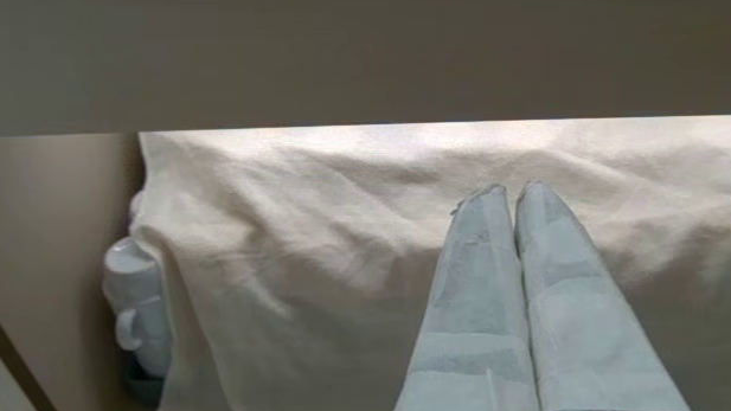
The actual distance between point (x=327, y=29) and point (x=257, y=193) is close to 13.3 inches.
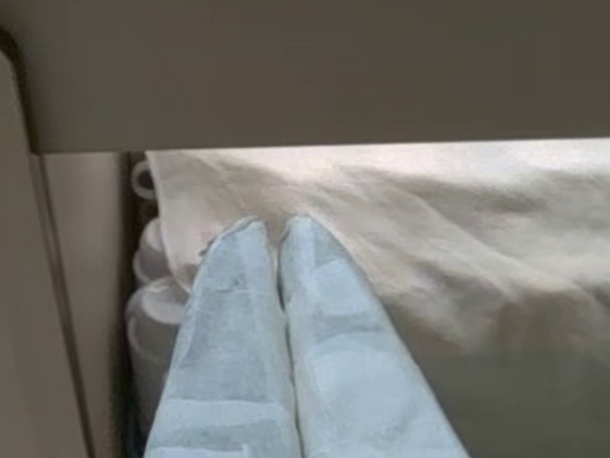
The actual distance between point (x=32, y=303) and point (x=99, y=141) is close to 3.9 inches.
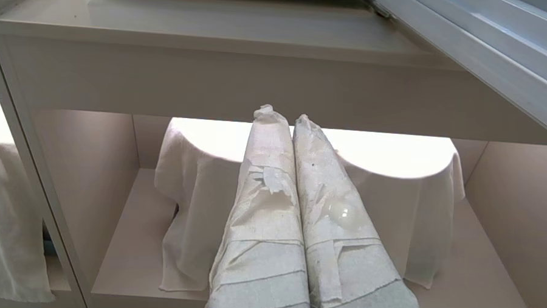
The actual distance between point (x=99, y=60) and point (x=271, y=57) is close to 7.2 inches.
